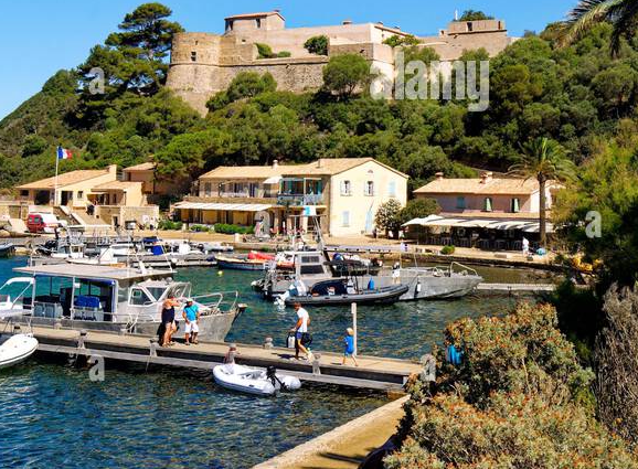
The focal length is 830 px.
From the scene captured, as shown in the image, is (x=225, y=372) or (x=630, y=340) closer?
(x=630, y=340)

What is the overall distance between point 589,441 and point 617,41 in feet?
27.4

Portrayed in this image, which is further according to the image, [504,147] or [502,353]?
[504,147]

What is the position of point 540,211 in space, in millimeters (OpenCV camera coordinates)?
(15743, -1588, 58102)

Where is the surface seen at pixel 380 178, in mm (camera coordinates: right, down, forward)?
(5300, -4837, 71304)

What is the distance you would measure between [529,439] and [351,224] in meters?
63.6

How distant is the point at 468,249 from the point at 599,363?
163 feet

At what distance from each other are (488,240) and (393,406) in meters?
44.1

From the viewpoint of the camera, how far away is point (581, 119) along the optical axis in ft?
242

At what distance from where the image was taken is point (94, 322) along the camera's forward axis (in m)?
31.3

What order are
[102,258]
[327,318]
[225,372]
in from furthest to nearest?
[102,258]
[327,318]
[225,372]

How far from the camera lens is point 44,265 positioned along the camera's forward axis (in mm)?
55392

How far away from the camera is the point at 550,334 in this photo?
974 cm

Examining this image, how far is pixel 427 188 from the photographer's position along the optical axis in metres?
69.6

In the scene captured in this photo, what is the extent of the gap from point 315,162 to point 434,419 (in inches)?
2822

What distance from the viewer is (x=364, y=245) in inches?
2488

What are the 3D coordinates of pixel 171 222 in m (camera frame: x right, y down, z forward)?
(-13.79, -1.36, 82.49)

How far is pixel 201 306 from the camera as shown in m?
31.1

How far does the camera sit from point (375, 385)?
73.9ft

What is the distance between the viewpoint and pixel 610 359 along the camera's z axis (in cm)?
1005

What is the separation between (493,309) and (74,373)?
19.7 metres

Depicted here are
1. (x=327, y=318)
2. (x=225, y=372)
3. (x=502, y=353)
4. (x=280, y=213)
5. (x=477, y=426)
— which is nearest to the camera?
(x=477, y=426)

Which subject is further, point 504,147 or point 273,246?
point 504,147
